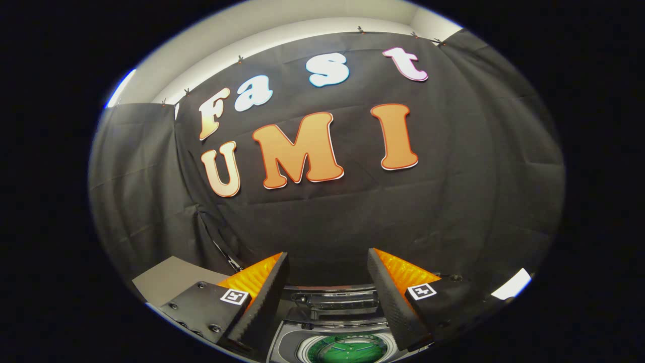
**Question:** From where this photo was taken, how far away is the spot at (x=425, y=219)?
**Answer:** 67 centimetres

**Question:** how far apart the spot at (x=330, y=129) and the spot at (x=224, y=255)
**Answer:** 129 centimetres

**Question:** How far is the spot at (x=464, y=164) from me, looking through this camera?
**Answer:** 58 centimetres

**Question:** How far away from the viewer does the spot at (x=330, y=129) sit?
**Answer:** 67 centimetres

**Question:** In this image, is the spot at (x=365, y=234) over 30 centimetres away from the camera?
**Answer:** yes

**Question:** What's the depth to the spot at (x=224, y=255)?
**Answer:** 103 centimetres

